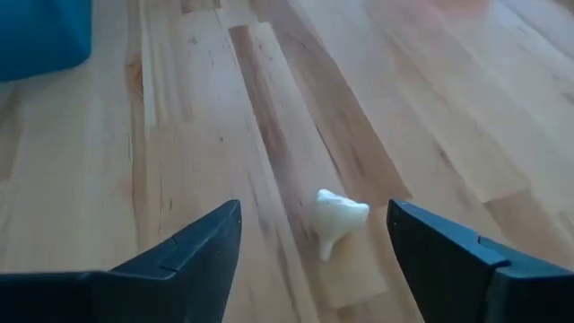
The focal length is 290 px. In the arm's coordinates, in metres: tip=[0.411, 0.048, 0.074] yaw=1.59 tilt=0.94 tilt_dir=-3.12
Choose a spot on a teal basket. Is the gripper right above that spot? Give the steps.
Teal basket: pixel (45, 25)
Going straight down, the gripper lands at: (312, 266)
Error right in the picture ≈ -0.209 m
Error up in the picture ≈ 0.173 m
Picture right, in the arm's axes = (cos(yaw), sin(yaw)) = (cos(1.59), sin(1.59)) = (-0.019, 1.000)
Picture up, in the arm's axes = (-sin(yaw), cos(yaw)) = (-1.000, -0.019)
Move = error right · picture right + error up · picture up = -0.209 · (-0.019, 1.000) + 0.173 · (-1.000, -0.019) = (-0.169, -0.212) m
New position = tip + move = (0.411, 0.048) + (-0.169, -0.212) = (0.242, -0.164) m
Distance to move = √((-0.169)² + (-0.212)²) = 0.271 m
Lined up (within 0.02 m)? 0.271 ≥ 0.02, so no
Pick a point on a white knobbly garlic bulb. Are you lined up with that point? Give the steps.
White knobbly garlic bulb: pixel (339, 215)
Going straight down, the gripper lands at: (312, 266)
Error right in the picture ≈ 0.015 m
Error up in the picture ≈ 0.022 m
Picture right, in the arm's axes = (cos(yaw), sin(yaw)) = (cos(1.59), sin(1.59)) = (-0.019, 1.000)
Picture up, in the arm's axes = (-sin(yaw), cos(yaw)) = (-1.000, -0.019)
Move = error right · picture right + error up · picture up = 0.015 · (-0.019, 1.000) + 0.022 · (-1.000, -0.019) = (-0.022, 0.015) m
New position = tip + move = (0.411, 0.048) + (-0.022, 0.015) = (0.389, 0.063) m
Distance to move = √((-0.022)² + 0.015²) = 0.027 m
Lined up (within 0.02 m)? 0.027 ≥ 0.02, so no
